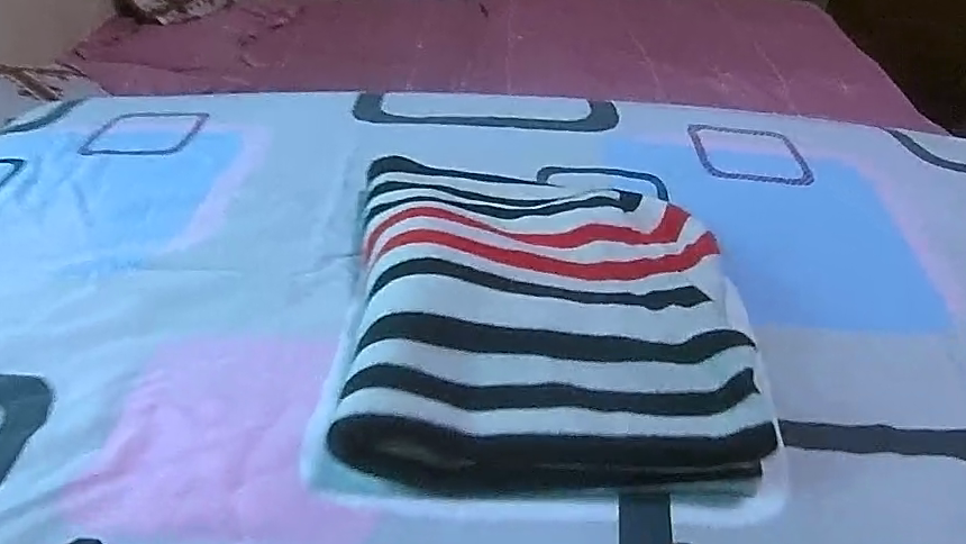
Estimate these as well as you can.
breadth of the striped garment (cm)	19.8
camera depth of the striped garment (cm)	40.6
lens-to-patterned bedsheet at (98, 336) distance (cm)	47.9
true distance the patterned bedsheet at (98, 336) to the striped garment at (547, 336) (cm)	26.2
